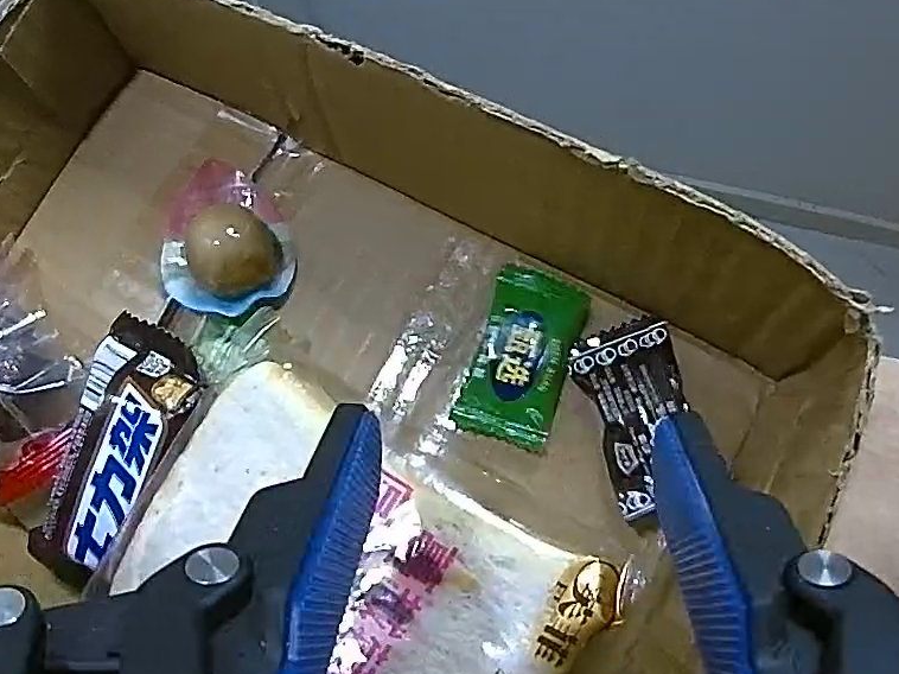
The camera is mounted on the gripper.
The real width of the green candy packet is roughly 0.9 inches.
Along its longest axis, the green candy packet measures 1.8 inches.
Between the box at (106, 78) and the green candy packet, the greater distance from the camera belongs to the box.
Measured in 3D, the distance from the green candy packet at (515, 379) to the box at (106, 78) is 7.0 inches.
